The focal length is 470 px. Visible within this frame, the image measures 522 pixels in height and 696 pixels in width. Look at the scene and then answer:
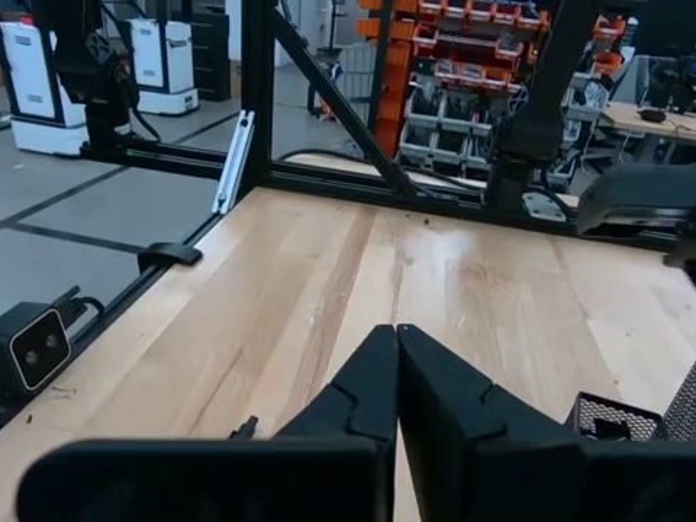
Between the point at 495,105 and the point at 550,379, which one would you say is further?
the point at 495,105

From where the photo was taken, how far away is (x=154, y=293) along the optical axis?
1.403ft

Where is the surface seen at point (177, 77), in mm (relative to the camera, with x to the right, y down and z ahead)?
(-1346, -1448, 3672)

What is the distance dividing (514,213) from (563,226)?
0.068 meters

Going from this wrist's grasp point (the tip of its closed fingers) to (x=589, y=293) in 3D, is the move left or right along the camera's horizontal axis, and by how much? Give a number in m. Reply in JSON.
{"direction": "right", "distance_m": 0.255}

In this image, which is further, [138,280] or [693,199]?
[138,280]

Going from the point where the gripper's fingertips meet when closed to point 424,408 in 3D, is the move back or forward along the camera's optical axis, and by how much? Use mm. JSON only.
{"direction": "back", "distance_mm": 33}

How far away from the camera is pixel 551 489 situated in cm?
3.8

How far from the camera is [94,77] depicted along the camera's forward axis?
2.083 feet

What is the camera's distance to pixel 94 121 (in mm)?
678

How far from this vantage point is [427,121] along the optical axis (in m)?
2.181

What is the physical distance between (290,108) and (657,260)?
3.700m

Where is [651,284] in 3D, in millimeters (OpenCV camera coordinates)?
(355, 28, 543)

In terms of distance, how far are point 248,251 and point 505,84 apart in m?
1.851

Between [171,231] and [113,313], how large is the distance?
6.394ft

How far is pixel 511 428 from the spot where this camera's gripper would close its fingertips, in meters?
0.051

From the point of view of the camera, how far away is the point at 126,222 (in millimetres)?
2267

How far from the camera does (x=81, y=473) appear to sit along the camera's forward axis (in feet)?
0.111

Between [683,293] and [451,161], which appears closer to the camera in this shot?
[683,293]

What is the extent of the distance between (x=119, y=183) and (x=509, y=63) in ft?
7.058

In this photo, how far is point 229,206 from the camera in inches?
23.66

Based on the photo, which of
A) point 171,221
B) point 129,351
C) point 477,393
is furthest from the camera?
point 171,221

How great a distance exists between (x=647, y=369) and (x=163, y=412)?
39.7 centimetres

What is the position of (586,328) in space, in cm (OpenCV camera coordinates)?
(23.1, 6.5, 45.1)

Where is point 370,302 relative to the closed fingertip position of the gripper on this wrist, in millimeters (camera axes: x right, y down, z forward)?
(11, 21, 343)

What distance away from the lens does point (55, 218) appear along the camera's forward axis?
221.6 cm

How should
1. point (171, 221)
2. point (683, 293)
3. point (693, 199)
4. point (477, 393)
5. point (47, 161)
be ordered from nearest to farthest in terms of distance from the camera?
point (477, 393) < point (693, 199) < point (683, 293) < point (171, 221) < point (47, 161)
